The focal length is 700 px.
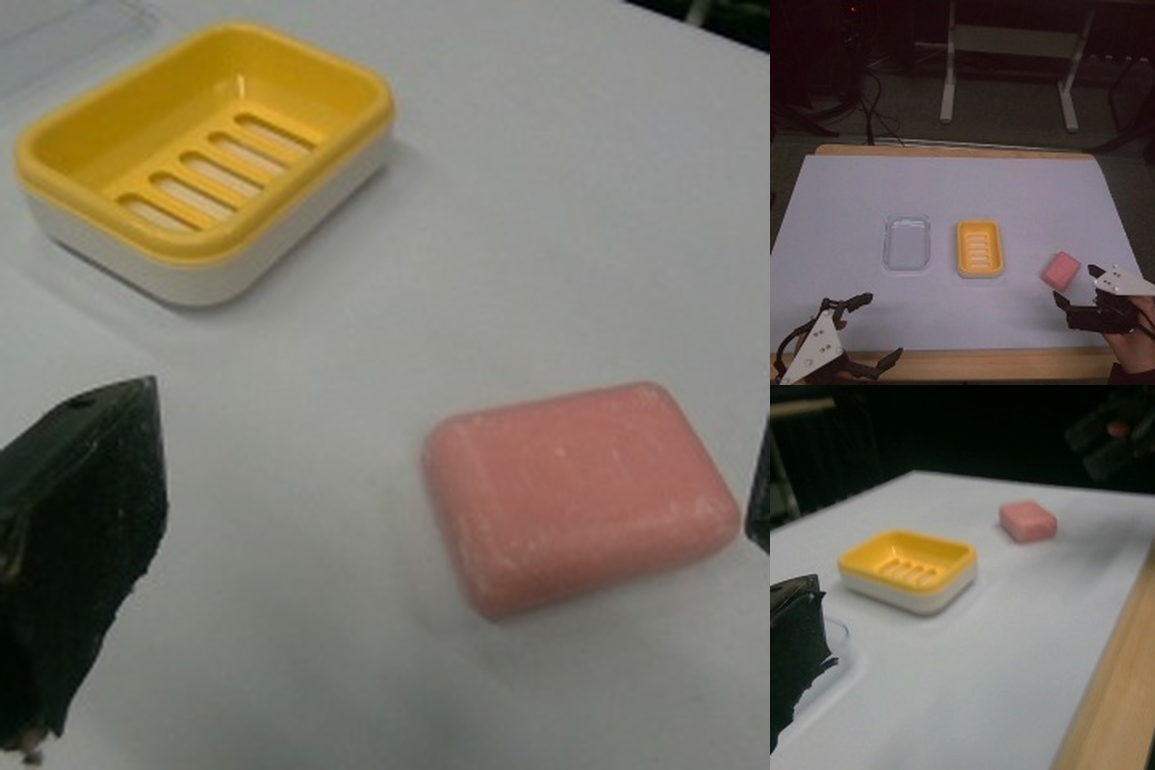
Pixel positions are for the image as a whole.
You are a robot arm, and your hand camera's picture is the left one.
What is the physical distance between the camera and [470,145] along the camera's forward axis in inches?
12.70

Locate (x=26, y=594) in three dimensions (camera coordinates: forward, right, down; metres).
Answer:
(0.063, -0.032, 0.019)

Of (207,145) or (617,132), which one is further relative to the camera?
(617,132)

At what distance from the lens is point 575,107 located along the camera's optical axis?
1.153ft

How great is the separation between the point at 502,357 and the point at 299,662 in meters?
0.12

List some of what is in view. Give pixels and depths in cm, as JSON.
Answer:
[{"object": "pink soap", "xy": [575, 492], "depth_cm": 18.5}, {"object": "yellow soap dish", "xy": [207, 155], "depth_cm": 28.1}]

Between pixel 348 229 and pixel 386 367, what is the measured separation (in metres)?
0.07

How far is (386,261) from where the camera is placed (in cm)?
27.2

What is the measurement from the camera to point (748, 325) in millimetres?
271

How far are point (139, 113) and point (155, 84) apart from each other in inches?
0.55

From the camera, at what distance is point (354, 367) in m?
0.24

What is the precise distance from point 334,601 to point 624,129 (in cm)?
27.5

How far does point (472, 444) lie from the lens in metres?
0.19

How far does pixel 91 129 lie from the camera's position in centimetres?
25.9

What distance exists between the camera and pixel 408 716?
0.17 meters

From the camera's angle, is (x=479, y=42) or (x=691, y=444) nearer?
(x=691, y=444)

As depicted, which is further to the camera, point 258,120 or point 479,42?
point 479,42

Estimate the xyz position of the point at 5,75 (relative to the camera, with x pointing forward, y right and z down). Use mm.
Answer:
(320, -176, -143)
